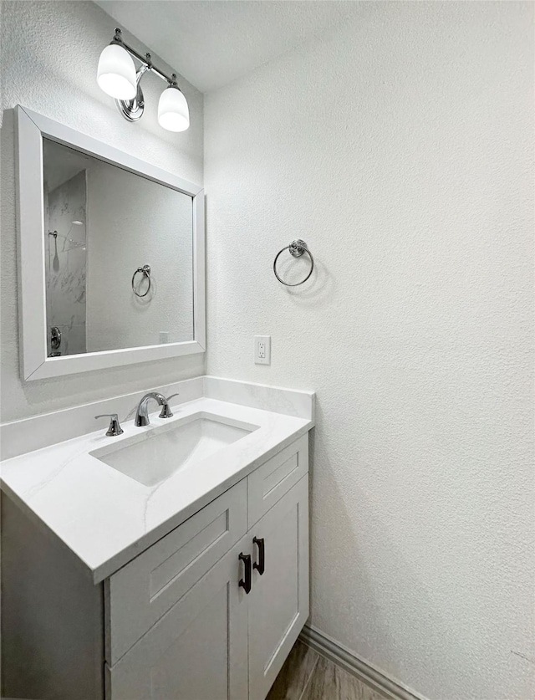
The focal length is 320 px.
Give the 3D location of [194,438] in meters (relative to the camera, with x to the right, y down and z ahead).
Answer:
(-0.29, 0.35, 1.29)

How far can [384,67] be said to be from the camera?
1047mm

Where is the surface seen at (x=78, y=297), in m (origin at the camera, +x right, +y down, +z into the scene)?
(-0.62, -0.17, 1.06)

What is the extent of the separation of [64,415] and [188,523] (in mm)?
576

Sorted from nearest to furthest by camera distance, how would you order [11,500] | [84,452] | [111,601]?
[111,601]
[11,500]
[84,452]

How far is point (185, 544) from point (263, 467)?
317mm

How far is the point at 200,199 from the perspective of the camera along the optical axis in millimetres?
1460

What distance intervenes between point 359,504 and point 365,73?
1488 mm

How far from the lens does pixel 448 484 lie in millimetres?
997

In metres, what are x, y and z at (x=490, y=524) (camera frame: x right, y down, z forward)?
(0.65, 0.51, 0.94)

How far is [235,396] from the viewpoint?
1429 mm

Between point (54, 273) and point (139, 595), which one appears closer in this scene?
point (139, 595)

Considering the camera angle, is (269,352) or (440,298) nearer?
(440,298)

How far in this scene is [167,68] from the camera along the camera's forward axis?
1319 millimetres

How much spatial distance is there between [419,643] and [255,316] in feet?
4.18

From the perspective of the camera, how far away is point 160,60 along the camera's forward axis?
4.20 ft

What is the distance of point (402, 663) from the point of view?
3.56 ft

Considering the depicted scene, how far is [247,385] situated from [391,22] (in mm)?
1341

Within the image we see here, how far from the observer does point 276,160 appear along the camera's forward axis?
4.20 feet

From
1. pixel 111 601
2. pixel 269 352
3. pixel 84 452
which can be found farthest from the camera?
pixel 269 352

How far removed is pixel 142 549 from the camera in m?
0.60

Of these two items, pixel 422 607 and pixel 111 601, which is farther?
pixel 422 607

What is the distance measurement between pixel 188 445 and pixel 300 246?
88cm
